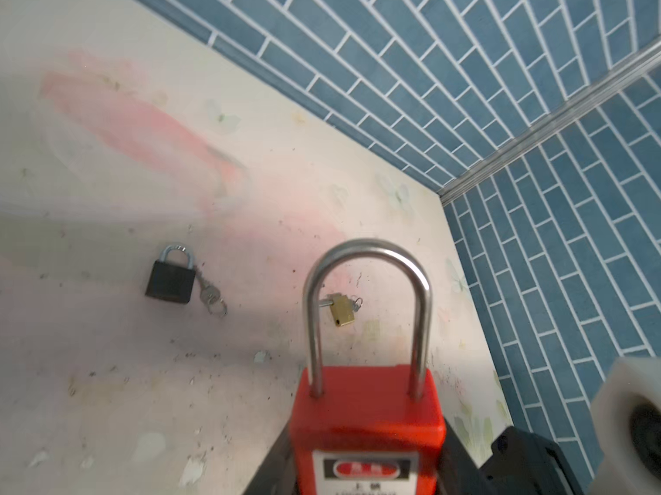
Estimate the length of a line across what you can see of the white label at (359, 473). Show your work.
True size ≈ 2.7 cm
Endpoints: (314, 473), (417, 473)
Size in pixels = 417 − 314 = 103 px
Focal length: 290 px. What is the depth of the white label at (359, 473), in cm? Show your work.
Depth = focal length × true size / size in pixels = 290 × 2.7 / 103 = 7.6 cm
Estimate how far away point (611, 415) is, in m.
0.094
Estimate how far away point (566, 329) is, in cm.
60.9
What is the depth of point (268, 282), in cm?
32.8
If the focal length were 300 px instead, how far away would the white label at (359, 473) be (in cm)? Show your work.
Depth = focal length × true size / size in pixels = 300 × 2.7 / 103 = 7.9 cm
